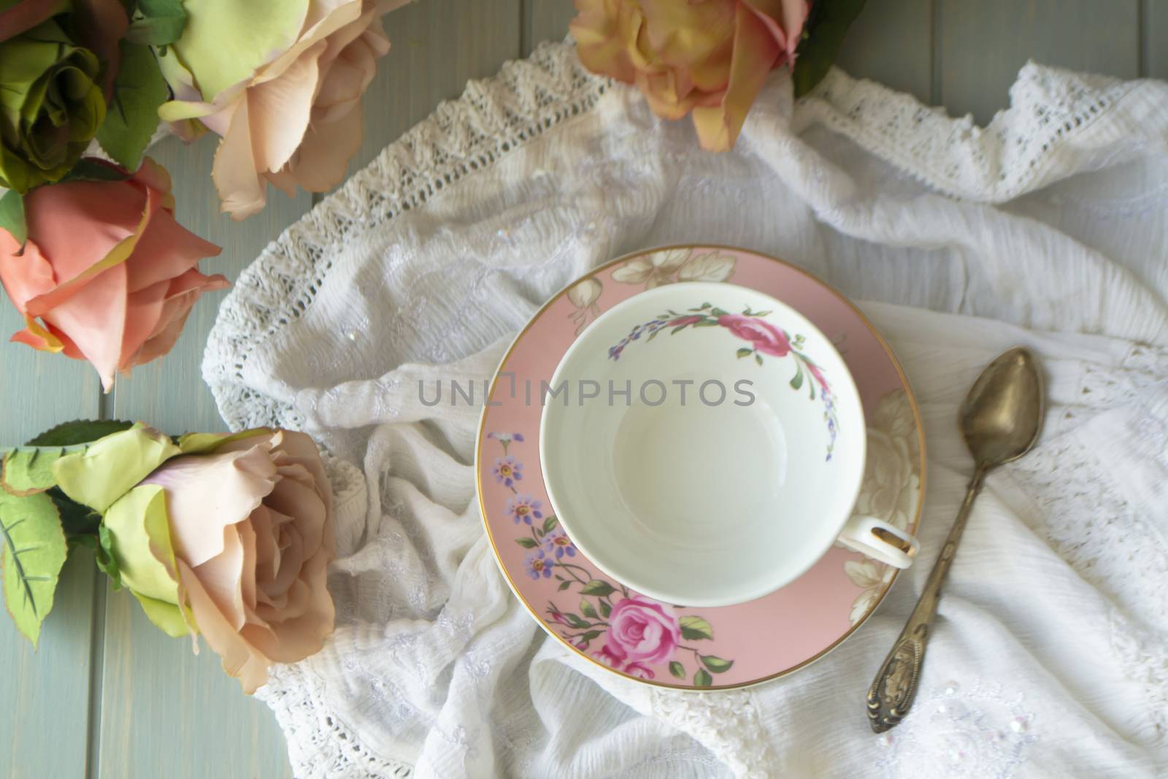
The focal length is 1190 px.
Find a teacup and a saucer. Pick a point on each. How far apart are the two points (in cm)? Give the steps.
Teacup: pixel (708, 447), depth ≈ 40.1 cm
Saucer: pixel (634, 613), depth ≈ 38.7 cm
Difference across the image ≈ 5.9 cm
Depth difference = 40.1 − 38.7 = 1.4 cm
Straight-line distance = √(difference across the image² + depth difference²) = √(5.9² + 1.4²) = 6.1 cm
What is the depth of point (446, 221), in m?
0.411
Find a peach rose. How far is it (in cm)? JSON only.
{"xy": [219, 537], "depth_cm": 33.5}
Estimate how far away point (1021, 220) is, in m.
0.398
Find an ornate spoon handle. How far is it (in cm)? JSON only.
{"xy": [915, 633], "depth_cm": 39.0}
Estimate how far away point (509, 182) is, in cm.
40.9
